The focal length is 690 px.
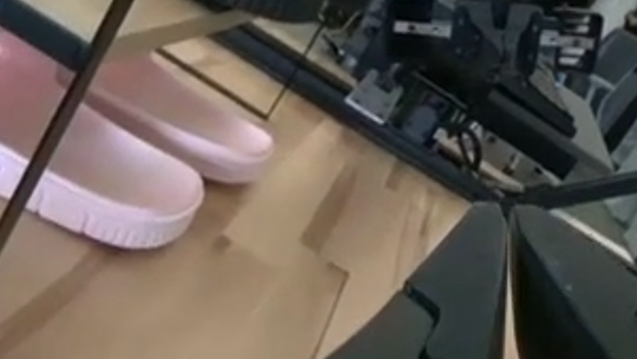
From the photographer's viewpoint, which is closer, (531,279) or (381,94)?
(531,279)

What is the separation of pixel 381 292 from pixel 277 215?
79 millimetres

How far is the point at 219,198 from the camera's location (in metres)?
0.42

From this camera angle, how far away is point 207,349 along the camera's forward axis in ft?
1.04

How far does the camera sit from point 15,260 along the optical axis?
311 millimetres

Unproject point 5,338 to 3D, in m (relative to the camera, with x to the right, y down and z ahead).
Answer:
(-0.110, 0.056, 0.277)

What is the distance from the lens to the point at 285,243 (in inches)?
16.28

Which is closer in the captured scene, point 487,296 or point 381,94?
point 487,296

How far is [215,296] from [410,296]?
11.13 inches

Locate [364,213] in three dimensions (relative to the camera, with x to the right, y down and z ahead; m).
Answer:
(0.034, 0.023, 0.486)

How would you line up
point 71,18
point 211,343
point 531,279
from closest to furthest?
1. point 531,279
2. point 71,18
3. point 211,343

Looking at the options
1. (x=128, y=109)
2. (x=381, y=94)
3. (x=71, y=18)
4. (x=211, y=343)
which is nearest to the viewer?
(x=71, y=18)

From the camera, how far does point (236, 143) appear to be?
464 mm

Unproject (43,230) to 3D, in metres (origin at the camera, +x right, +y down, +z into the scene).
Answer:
(-0.118, 0.021, 0.332)

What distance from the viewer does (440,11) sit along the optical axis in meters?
0.60

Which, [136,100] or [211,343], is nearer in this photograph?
[211,343]

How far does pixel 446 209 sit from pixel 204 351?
287 mm

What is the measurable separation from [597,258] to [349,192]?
0.42m

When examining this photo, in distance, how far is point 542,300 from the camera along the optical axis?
0.08 m

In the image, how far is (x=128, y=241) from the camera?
1.124 feet

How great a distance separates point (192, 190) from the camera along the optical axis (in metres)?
0.40

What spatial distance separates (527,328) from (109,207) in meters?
0.28

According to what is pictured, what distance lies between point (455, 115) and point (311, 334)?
37.1 cm
